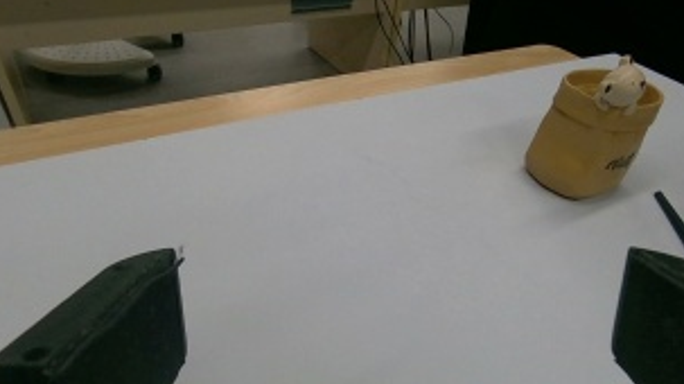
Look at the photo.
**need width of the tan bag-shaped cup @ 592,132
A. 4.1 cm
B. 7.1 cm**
B. 7.1 cm

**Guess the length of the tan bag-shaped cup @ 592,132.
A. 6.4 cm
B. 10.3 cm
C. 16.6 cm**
B. 10.3 cm

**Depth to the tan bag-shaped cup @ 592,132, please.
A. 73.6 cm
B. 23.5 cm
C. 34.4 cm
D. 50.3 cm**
C. 34.4 cm

